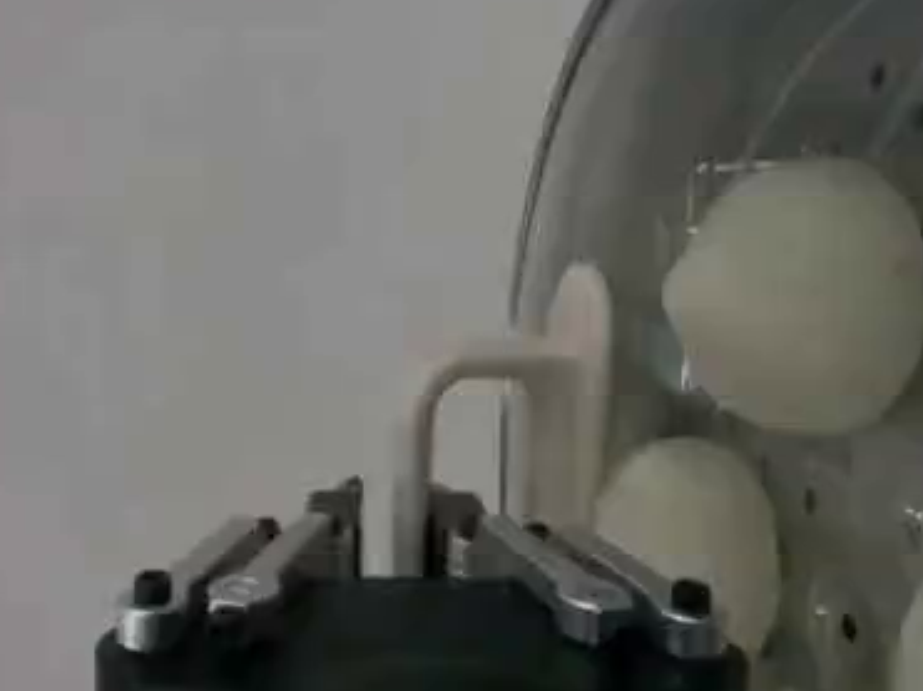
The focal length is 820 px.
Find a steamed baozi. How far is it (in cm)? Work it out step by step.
Position in the image: (797, 294)
Edge pixels: (797, 157), (797, 433)
Apparent span = 433 - 157 = 276 px
Real span: about 7.6 cm
Depth = focal length * real span / apparent span = 820 * 7.6 / 276 = 22.6 cm
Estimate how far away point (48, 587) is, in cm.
54.6
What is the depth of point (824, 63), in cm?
22.7
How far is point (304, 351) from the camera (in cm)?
52.9
